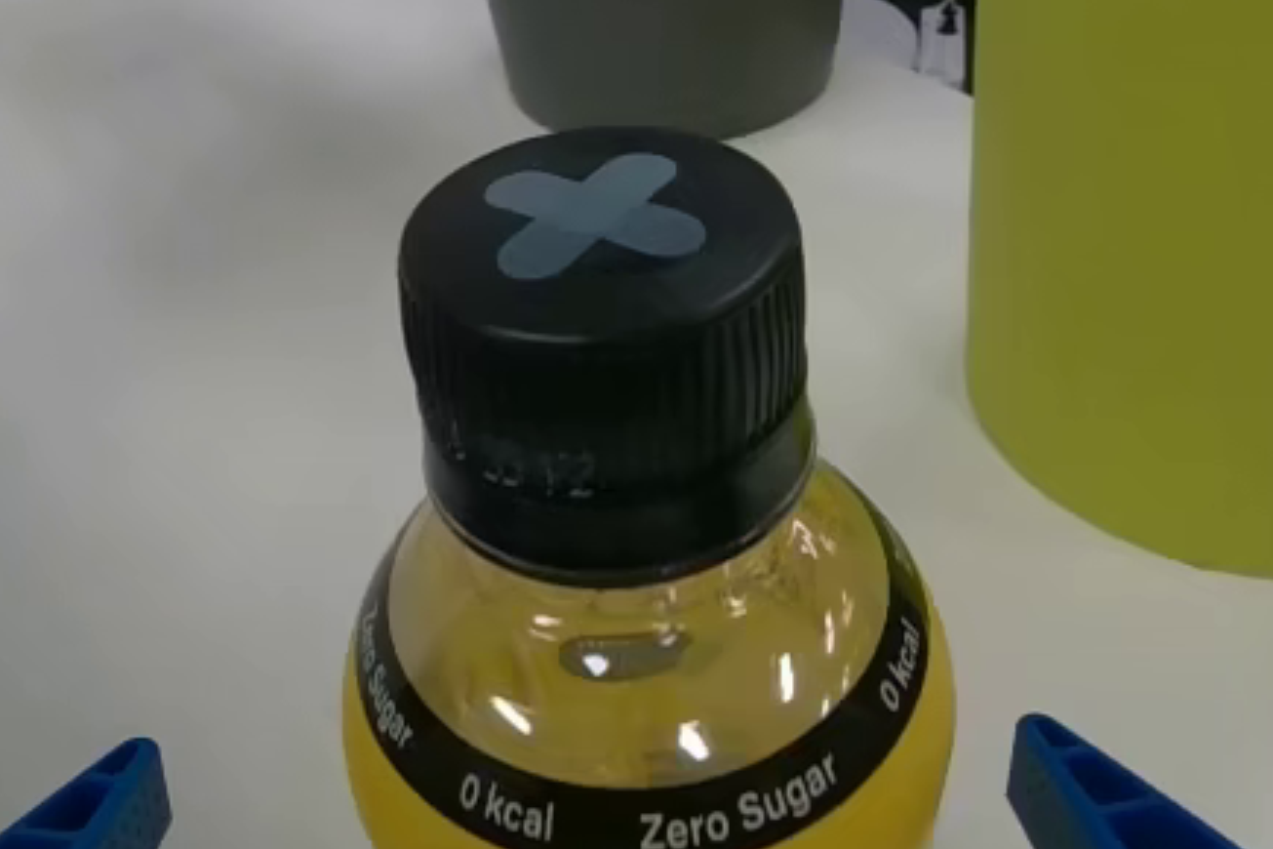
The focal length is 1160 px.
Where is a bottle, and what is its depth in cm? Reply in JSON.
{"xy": [654, 742], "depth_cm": 9.3}
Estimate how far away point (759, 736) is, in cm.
9.3
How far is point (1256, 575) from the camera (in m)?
0.308
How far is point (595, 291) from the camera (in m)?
0.076
